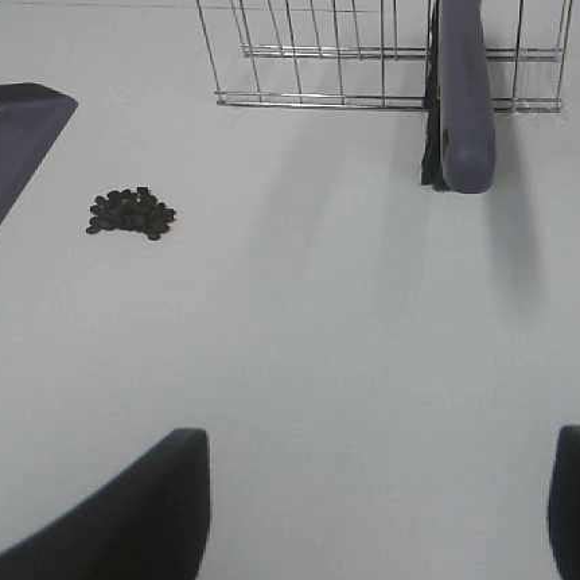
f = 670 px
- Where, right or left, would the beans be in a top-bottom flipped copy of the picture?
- left
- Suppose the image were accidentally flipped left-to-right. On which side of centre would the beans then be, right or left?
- right
